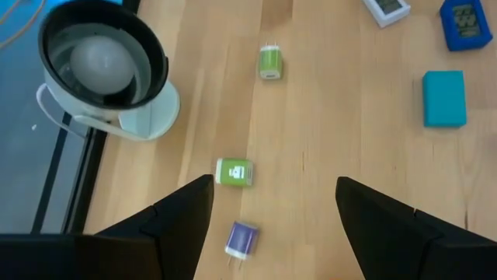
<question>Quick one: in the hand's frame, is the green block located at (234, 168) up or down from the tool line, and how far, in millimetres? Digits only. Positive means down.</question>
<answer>74</answer>
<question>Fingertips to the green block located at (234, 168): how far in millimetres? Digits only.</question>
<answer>190</answer>
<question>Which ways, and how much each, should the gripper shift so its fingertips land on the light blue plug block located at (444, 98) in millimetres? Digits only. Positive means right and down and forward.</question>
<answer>[199, -8, 174]</answer>
